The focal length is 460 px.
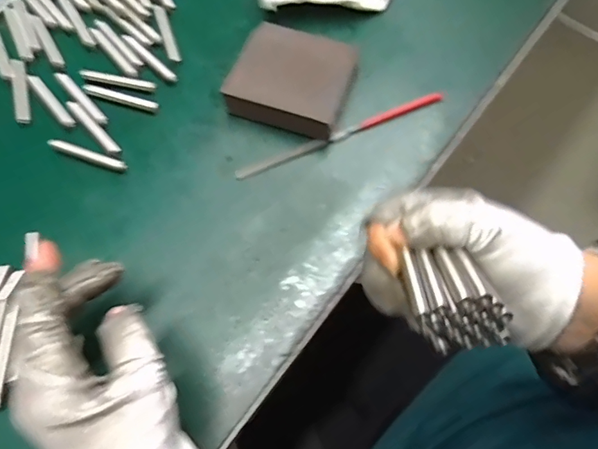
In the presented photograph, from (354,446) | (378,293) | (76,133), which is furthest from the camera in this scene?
(354,446)

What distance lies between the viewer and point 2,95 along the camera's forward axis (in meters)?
0.358

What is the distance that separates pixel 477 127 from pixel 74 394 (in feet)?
2.485

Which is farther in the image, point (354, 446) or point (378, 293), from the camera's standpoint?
point (354, 446)

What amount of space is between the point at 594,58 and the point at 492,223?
0.560 m

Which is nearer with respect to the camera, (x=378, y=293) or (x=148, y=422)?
(x=148, y=422)

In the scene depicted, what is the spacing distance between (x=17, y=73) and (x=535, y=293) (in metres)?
0.391

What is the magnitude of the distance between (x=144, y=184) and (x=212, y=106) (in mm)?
77

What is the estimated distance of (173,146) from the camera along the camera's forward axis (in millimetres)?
334

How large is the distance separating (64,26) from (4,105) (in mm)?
80

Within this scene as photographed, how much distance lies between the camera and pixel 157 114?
1.126ft

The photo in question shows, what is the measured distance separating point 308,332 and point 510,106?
623 mm

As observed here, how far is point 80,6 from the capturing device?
0.378 metres

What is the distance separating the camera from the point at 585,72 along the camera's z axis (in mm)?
643

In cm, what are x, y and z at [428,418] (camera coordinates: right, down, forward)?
(12.0, 18.1, 42.5)

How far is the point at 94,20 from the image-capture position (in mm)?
372

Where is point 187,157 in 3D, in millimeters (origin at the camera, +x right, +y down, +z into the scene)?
(-81, -49, 330)

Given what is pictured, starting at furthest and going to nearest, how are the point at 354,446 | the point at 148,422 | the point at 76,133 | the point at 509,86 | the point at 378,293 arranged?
1. the point at 509,86
2. the point at 354,446
3. the point at 76,133
4. the point at 378,293
5. the point at 148,422

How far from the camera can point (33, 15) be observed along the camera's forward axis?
377 mm

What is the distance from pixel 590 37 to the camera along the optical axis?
0.593 metres

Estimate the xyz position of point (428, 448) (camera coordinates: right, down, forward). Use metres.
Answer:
(0.114, 0.197, 0.401)

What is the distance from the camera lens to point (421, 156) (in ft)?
1.053

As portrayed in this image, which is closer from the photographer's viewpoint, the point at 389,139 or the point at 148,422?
the point at 148,422
